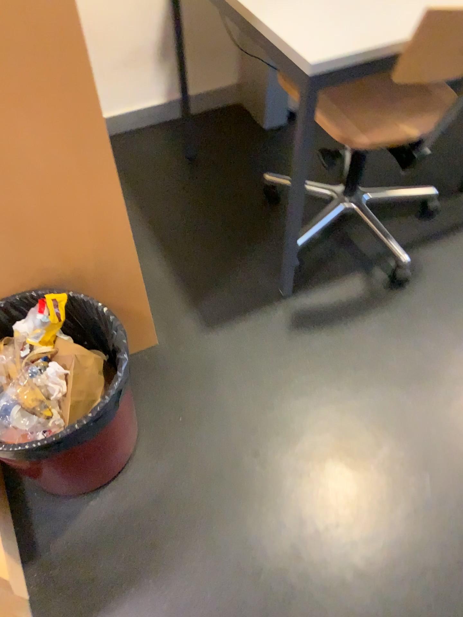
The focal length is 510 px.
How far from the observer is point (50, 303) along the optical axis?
108 cm

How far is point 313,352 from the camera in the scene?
56.7 inches

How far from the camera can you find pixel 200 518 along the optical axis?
1172 mm

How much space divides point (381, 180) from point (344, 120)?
55cm

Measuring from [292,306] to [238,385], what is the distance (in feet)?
1.02

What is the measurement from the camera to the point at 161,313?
1.53 meters

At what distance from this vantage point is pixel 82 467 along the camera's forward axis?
110cm

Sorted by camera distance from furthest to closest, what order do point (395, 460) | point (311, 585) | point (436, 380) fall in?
point (436, 380)
point (395, 460)
point (311, 585)

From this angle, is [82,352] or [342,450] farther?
[342,450]

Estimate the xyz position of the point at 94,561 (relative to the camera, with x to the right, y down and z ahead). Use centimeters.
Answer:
(-30, 57, 112)

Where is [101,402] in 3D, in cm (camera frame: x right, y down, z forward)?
(-26, 20, 102)

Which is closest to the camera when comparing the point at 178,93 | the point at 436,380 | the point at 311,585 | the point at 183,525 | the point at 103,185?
the point at 103,185

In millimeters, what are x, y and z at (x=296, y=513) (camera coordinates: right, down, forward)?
(152, 486, 1177)

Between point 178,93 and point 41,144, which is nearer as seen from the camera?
point 41,144

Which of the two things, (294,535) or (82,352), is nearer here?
(82,352)

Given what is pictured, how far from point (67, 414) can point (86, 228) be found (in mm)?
378

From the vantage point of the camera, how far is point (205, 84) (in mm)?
2111

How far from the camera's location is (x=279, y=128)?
6.82 ft

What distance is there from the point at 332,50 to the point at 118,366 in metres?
0.77

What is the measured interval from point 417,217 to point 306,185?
418 mm

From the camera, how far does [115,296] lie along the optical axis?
4.10ft

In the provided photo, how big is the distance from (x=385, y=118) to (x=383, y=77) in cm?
17

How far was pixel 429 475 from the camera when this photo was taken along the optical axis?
48.2 inches
